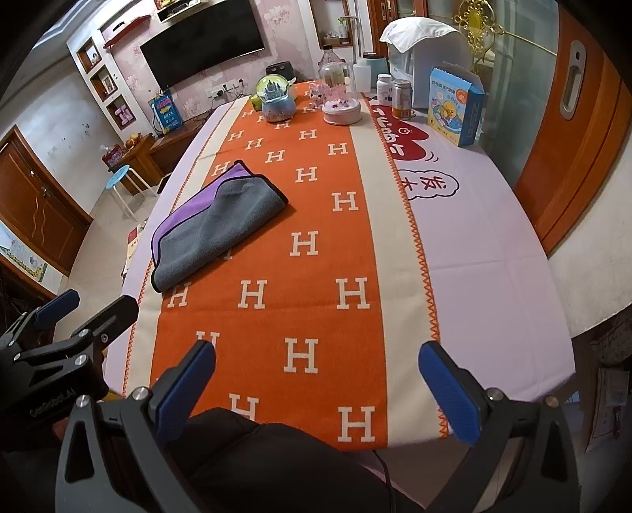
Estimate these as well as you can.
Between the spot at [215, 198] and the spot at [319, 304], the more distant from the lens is the spot at [215, 198].
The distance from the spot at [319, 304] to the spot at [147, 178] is 2613mm.
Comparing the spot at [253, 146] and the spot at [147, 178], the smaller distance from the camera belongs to the spot at [253, 146].
